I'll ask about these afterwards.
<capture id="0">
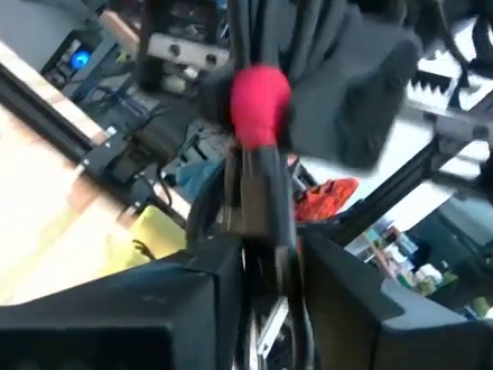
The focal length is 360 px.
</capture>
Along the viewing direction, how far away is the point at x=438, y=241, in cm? 437.7
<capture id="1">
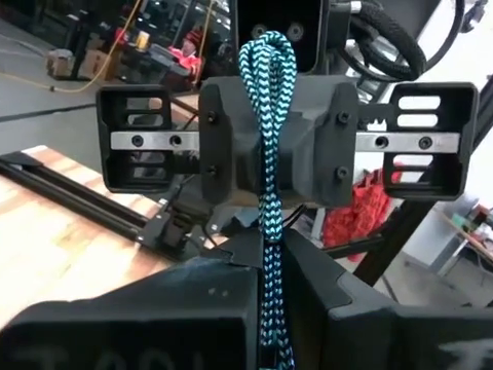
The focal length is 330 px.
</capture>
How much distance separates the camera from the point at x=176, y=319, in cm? 3.5
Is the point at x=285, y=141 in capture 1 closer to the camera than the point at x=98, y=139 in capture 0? Yes
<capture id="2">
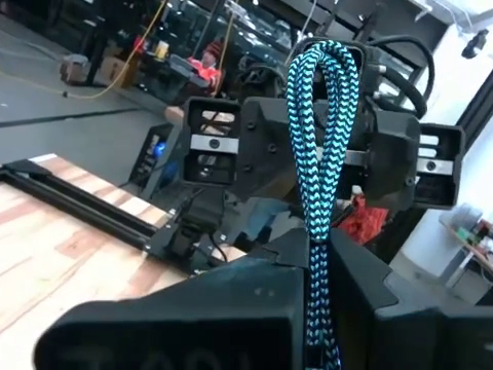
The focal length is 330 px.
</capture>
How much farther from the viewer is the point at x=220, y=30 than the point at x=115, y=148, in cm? 100.2
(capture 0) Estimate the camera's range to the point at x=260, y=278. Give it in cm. 10.3
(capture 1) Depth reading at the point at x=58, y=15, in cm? 448.2
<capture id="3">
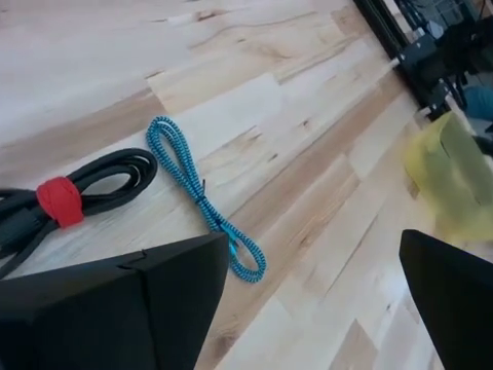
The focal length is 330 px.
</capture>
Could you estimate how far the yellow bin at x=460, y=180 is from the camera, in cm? 45.0
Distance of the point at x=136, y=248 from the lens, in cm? 24.6
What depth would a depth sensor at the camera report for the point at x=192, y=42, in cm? 34.3
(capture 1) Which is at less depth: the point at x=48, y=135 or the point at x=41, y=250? point at x=41, y=250
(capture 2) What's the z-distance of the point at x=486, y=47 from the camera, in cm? 371.5
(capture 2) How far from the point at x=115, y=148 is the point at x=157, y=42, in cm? 157.0
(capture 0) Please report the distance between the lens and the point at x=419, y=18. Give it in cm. 16.9
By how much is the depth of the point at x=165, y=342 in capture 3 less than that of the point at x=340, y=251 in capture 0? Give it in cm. 2.0
